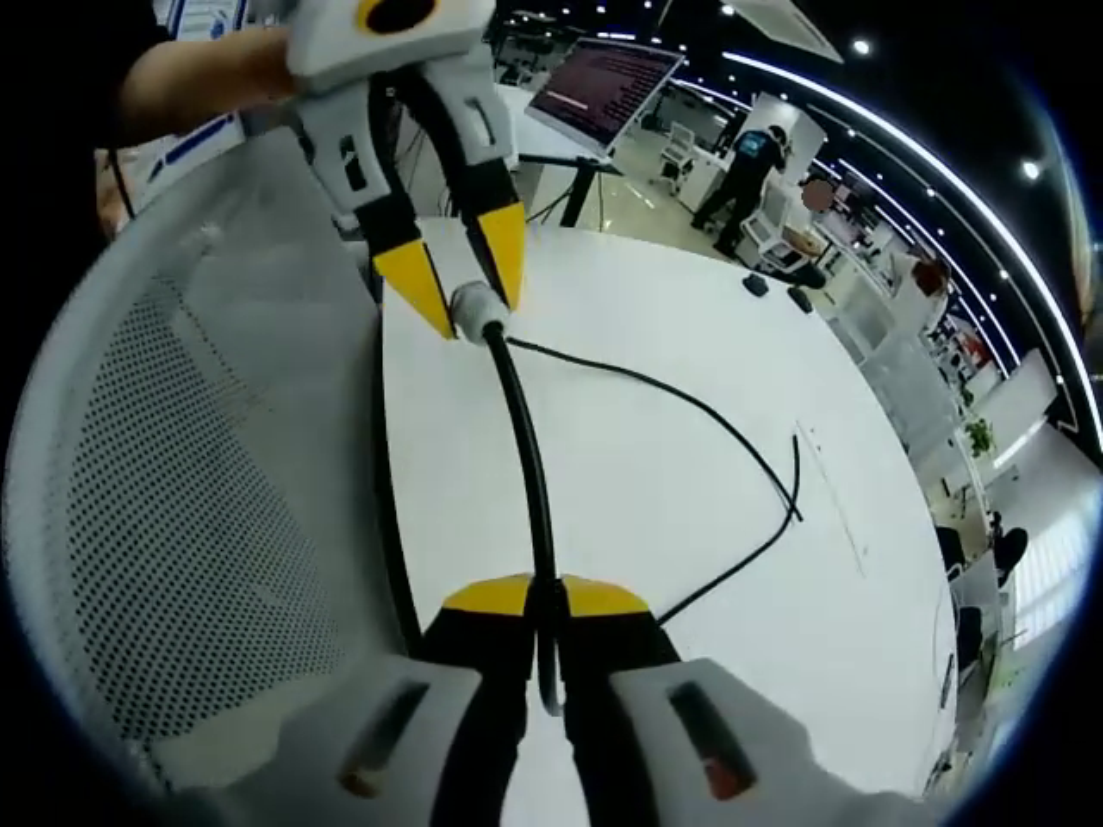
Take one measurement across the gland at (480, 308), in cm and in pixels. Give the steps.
True size ≈ 2.0 cm
Edges: (456, 327), (497, 296)
Size in pixels = √((497 - 456)² + (327 - 296)²) = 51 px
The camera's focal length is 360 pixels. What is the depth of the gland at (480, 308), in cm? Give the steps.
Depth = focal length × true size / size in pixels = 360 × 2.0 / 51 = 14.1 cm
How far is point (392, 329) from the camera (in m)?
0.343
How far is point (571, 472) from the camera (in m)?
0.316
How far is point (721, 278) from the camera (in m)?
0.699
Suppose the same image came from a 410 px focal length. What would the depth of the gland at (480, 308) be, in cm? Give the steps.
Depth = focal length × true size / size in pixels = 410 × 2.0 / 51 = 16.1 cm
